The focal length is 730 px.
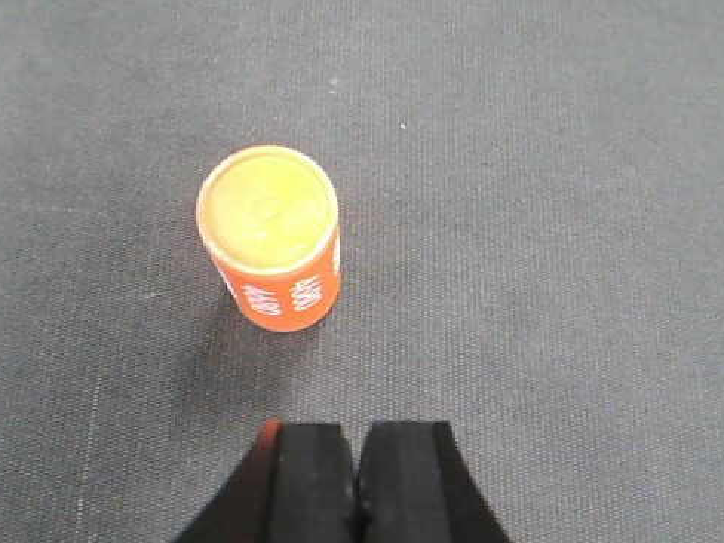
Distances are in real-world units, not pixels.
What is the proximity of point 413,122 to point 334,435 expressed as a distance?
0.767 ft

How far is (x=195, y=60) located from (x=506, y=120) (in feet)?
0.470

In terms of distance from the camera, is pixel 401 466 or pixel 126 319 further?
pixel 126 319

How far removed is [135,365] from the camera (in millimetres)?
295

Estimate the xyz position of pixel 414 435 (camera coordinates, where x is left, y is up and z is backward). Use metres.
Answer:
(-0.008, -0.024, -0.107)

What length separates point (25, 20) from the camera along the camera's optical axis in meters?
0.343

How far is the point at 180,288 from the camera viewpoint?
303 mm

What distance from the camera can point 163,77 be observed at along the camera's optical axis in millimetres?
332

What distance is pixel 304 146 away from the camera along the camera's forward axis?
0.319 meters

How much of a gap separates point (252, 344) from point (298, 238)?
0.261 ft

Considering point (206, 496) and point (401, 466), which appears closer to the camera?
point (401, 466)

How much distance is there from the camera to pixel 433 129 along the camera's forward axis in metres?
0.322

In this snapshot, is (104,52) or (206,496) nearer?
(206,496)

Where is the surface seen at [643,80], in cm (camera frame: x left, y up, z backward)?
(-12.4, 8.5, -32.9)

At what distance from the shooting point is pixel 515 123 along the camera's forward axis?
1.061 ft

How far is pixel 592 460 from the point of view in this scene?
0.922 ft

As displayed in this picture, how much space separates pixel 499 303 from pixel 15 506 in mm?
204

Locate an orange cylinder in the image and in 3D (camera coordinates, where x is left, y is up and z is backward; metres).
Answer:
(269, 241), at (0.029, 0.010, -0.231)
